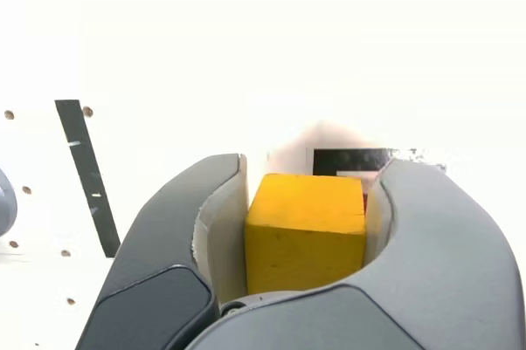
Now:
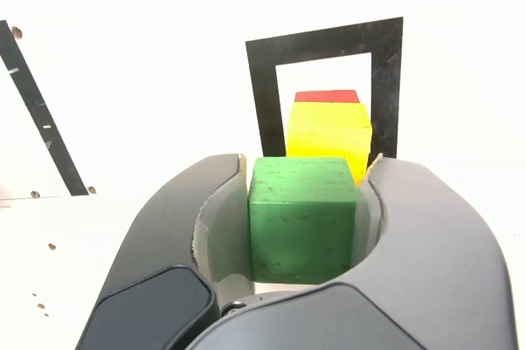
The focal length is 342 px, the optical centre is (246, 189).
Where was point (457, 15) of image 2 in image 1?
[492, 154]
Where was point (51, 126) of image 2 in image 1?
[101, 195]
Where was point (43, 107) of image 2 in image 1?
[97, 178]
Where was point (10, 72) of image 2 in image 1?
[69, 145]
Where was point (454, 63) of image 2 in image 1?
[484, 188]
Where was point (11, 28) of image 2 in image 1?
[83, 107]
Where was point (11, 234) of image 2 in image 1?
[27, 286]
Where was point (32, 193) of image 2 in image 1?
[63, 252]
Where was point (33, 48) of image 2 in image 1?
[101, 127]
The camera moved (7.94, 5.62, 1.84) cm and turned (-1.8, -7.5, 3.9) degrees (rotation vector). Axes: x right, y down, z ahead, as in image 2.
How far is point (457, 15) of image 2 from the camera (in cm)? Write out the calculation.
Match in image 1: (492, 154)
Lens distortion: small
Corrected for the turn = (492, 154) rotated by (1.8, 7.5, -3.9) degrees = (565, 118)
Shift in x = 565 − 457 = 108 px
Pixels from centre = 565 − 246 = 319 px
Depth = (focal length × move right − pixels from centre × move ahead) / shift = (342 × 7.94 − 319 × 1.84) / 108 = (2715.48 − 586.96) / 108 = 2128.52 / 108 = 19.7 cm
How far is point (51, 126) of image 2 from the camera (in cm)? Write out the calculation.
Match in image 1: (101, 195)
Lens distortion: small
Corrected for the turn = (101, 195) rotated by (1.8, 7.5, -3.9) degrees = (152, 192)
Shift in x = 152 − 51 = 101 px
Pixels from centre = 152 − 246 = -94 px
Depth = (focal length × move right − pixels from centre × move ahead) / shift = (342 × 7.94 − (-94) × 1.84) / 101 = (2715.48 − (-172.96)) / 101 = 2888.44 / 101 = 28.6 cm
